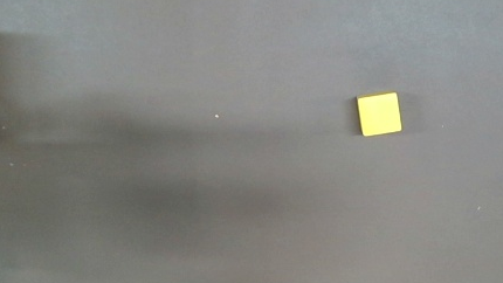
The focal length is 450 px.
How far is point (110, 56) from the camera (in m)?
0.63
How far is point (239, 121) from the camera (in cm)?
63.5
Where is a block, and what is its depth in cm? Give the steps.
Location: (380, 115)
Edges: (359, 117), (399, 111)
Span in the image = √((399 − 359)² + (117 − 111)²) = 40 px
Real span ≈ 5.0 cm
Depth = focal length × real span ÷ span in the image = 450 × 5.0 ÷ 40 = 56.2 cm
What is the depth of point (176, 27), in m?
0.61
